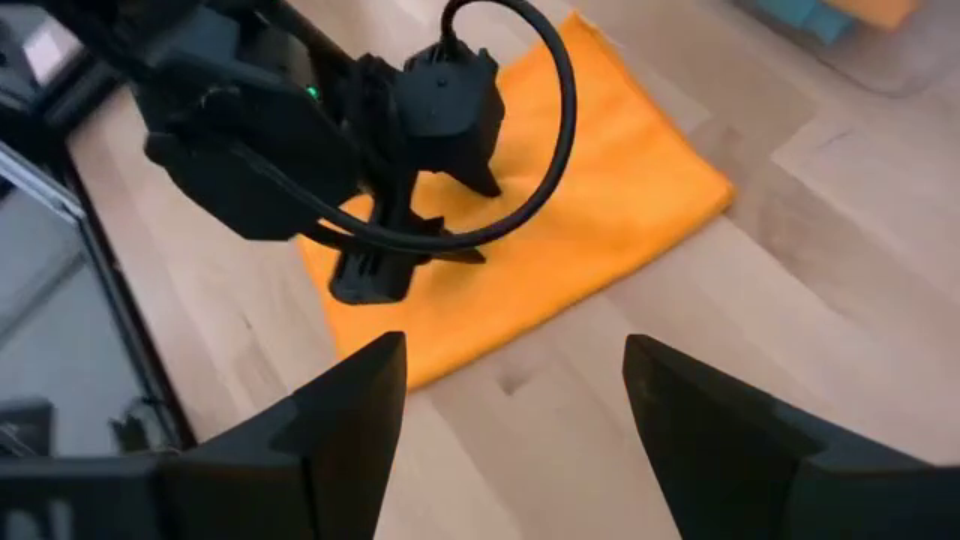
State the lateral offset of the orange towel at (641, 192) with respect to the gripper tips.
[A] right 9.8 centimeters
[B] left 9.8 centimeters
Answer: A
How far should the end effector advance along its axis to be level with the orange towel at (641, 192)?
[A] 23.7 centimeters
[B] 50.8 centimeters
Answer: A
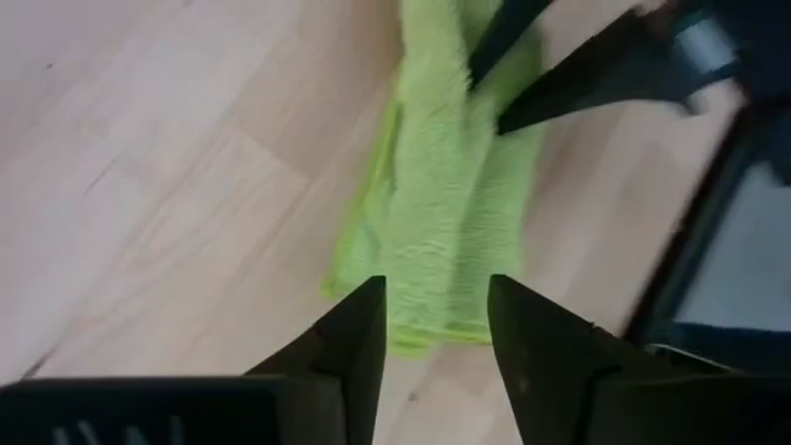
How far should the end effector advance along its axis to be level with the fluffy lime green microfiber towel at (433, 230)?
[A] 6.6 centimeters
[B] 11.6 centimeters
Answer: A
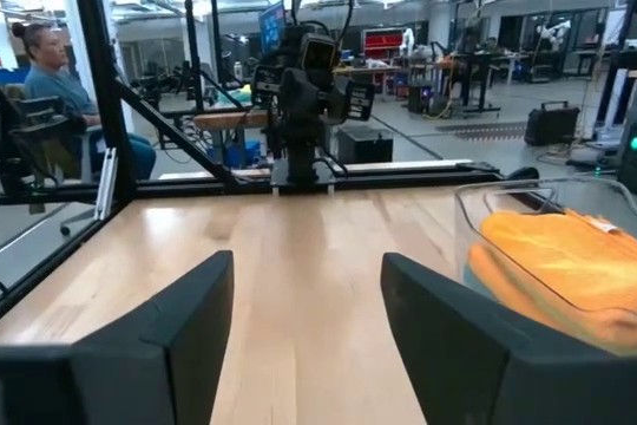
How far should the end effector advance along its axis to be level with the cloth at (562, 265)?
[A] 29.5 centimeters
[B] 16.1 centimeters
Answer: B
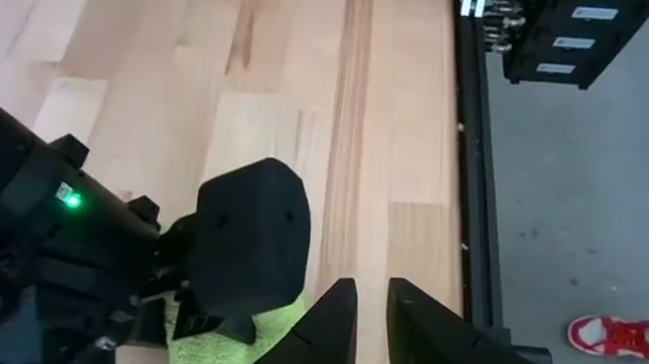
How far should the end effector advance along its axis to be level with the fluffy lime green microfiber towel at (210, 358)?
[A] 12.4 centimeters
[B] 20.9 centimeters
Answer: A
